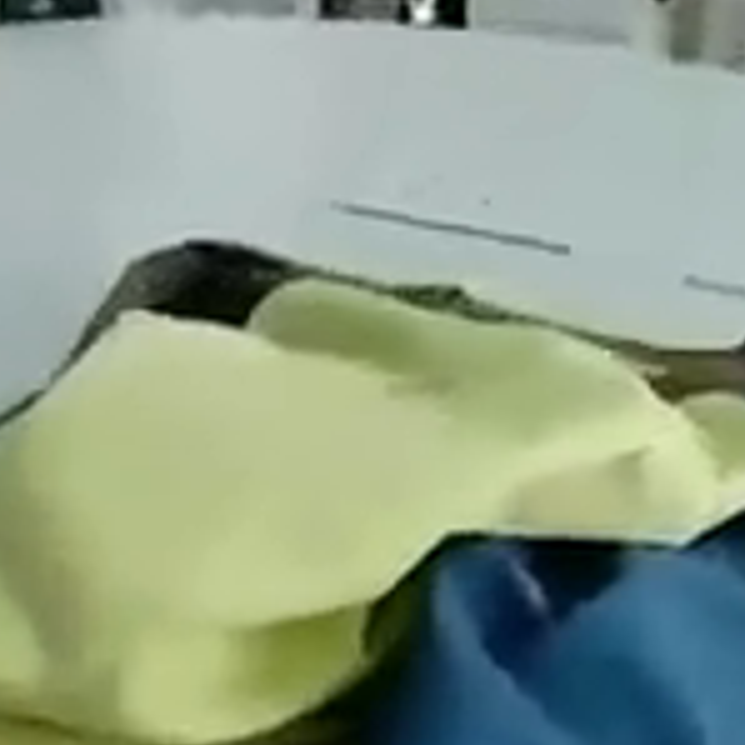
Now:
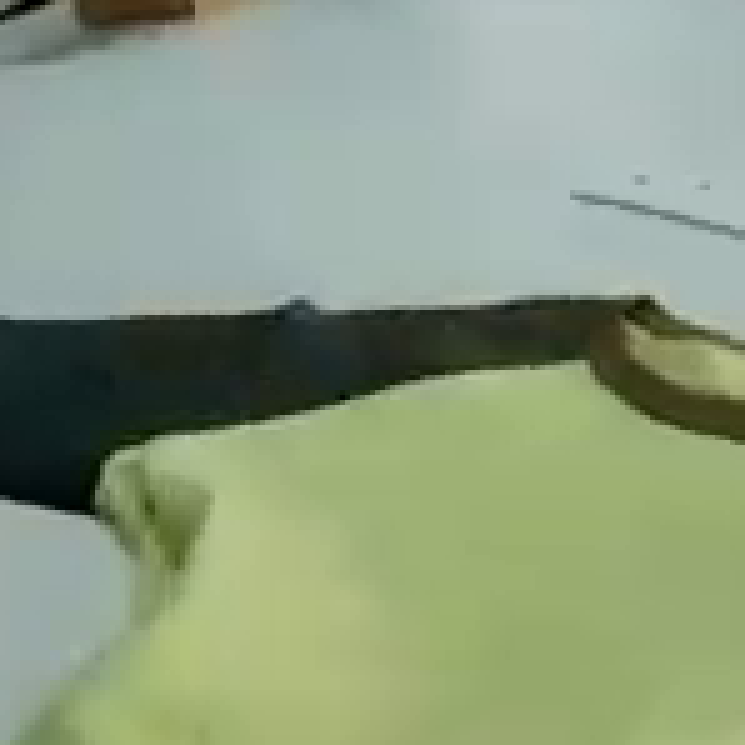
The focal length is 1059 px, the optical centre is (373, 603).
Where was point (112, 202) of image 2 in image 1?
out of view
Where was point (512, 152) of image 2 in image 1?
[257, 173]
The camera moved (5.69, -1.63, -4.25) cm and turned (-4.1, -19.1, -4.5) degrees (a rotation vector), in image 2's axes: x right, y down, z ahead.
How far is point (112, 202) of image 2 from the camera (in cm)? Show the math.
In image 1: out of view, so can't triangulate
Estimated depth ≈ 61.5 cm
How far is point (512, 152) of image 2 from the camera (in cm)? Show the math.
In image 1: (257, 173)
Lens distortion: too large to triangulate
Estimated depth ≈ 56.3 cm
